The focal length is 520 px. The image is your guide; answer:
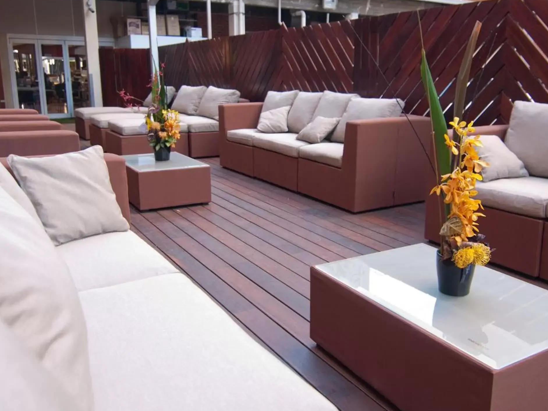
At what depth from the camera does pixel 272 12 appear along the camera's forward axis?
1422 centimetres

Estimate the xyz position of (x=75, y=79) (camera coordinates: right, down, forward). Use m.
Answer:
(-4.68, -2.99, 12.65)

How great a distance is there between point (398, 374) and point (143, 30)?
1235 cm

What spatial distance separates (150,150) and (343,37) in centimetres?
272

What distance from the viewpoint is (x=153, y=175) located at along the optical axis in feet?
13.5

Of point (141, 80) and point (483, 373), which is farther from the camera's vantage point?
point (141, 80)

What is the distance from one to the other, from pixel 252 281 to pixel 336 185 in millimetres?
1617

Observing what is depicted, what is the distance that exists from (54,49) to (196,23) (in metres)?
3.46

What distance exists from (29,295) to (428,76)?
1270 mm

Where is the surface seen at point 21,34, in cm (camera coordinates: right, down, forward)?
(-551, -378, 1178)

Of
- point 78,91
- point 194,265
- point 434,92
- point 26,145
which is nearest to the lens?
point 434,92

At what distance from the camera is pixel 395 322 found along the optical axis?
64.3 inches

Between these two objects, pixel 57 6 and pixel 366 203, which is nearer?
pixel 366 203

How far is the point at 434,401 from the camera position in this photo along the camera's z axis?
60.2 inches

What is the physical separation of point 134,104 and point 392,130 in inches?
290

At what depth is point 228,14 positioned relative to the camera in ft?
38.0

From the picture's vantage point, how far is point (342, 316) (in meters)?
1.90

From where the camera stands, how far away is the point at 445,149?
1.64 metres

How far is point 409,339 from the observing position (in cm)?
159

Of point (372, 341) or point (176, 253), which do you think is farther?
point (176, 253)

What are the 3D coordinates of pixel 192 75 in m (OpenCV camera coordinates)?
(-1.40, -2.25, 9.01)

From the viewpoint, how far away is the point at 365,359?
5.95 ft

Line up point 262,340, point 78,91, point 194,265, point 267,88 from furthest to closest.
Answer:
point 78,91 → point 267,88 → point 194,265 → point 262,340
